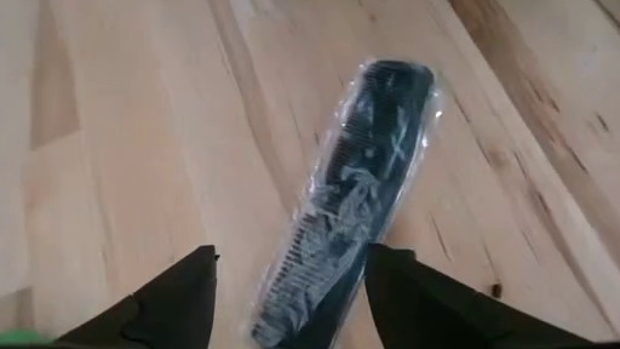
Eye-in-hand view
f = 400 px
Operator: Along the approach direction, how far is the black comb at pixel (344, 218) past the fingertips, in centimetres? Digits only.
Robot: 3.6
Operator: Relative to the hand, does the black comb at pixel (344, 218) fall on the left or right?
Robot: right
